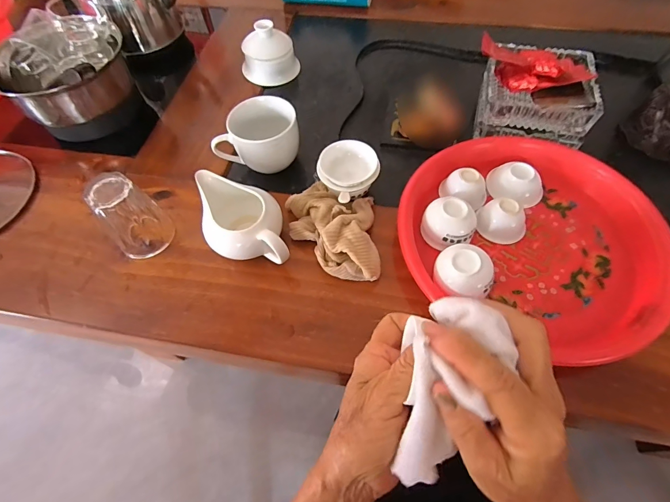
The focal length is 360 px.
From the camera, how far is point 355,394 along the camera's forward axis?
0.241 meters

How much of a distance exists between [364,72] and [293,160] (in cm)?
21.6

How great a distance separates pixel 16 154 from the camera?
18.62 inches

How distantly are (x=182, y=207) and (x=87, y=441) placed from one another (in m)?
0.917

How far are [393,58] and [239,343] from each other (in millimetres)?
488

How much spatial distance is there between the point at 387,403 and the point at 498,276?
19.9 cm

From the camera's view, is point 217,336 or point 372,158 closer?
point 217,336

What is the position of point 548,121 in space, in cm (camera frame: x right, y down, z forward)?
(24.5, -14.9, 41.3)

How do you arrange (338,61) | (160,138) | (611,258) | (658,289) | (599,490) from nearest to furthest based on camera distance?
(658,289) → (611,258) → (160,138) → (338,61) → (599,490)

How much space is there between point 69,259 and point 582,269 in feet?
1.766

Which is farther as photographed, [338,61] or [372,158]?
[338,61]

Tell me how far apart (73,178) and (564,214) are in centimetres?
58.8

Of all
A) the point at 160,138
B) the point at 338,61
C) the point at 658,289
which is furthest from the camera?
the point at 338,61

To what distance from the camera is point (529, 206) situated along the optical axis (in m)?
0.408

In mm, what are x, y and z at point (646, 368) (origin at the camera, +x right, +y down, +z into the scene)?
(267, 100, 313)

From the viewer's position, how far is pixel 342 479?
0.751 ft

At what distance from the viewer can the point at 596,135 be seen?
480mm

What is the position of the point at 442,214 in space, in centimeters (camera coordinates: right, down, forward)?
(10.8, -3.7, 36.3)

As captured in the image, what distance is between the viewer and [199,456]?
0.935 metres

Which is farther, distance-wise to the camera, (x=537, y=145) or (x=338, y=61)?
(x=338, y=61)

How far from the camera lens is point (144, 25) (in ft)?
1.826

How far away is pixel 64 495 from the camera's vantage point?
36.34 inches

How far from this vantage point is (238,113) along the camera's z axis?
1.323 feet
